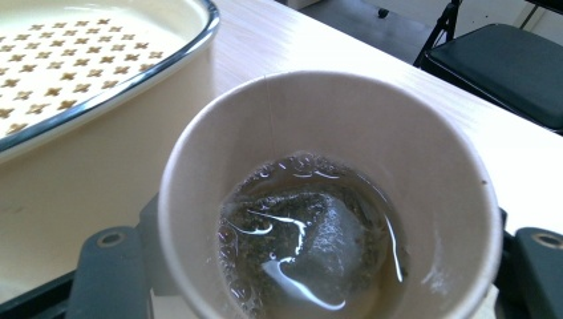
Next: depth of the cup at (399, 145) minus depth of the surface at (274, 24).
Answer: -29.2 centimetres
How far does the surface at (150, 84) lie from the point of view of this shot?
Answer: 9.3 centimetres
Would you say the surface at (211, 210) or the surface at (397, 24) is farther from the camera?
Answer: the surface at (397, 24)
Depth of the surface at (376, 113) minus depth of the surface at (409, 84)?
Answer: -21.6 centimetres
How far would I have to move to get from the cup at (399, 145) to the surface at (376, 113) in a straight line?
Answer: 1.3 centimetres
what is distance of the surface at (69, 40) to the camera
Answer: 14.9 centimetres
